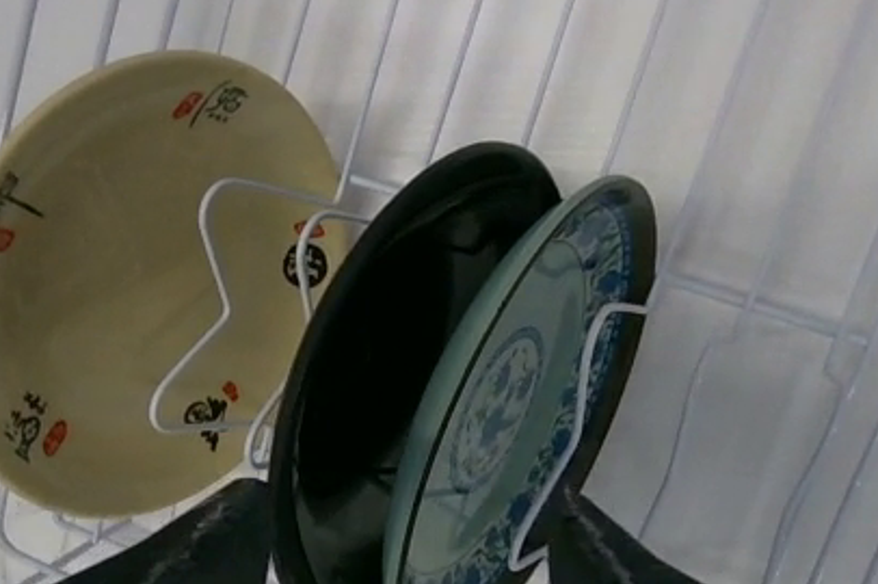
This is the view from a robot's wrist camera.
Input: In a left-right mirrored copy of this photo, which side shows the dish rack located at [859, 87], right or left?
Output: left
Input: Is the dish rack located at [859, 87] neither right of the centre nor in the exact middle of the photo?
Output: no
